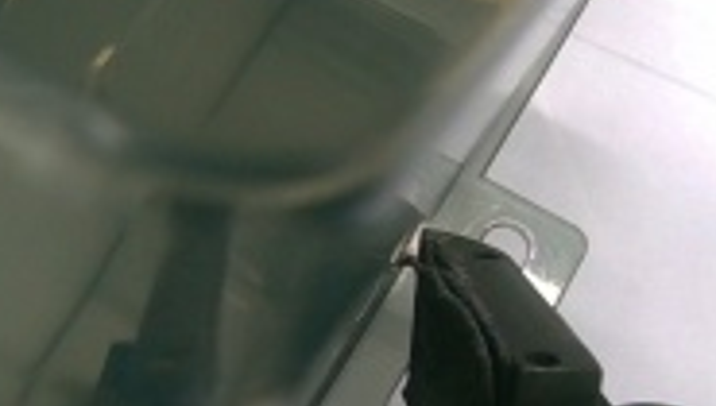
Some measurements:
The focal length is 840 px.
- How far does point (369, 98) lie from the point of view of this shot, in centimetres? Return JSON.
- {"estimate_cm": 16.4}
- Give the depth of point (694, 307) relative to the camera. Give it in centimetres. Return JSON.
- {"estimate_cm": 15.3}
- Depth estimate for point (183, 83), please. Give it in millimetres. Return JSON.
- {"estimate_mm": 161}
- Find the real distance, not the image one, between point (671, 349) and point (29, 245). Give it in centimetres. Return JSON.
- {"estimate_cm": 11.2}
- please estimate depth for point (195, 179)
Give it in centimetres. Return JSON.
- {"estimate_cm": 15.0}
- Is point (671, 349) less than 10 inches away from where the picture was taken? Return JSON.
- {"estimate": true}
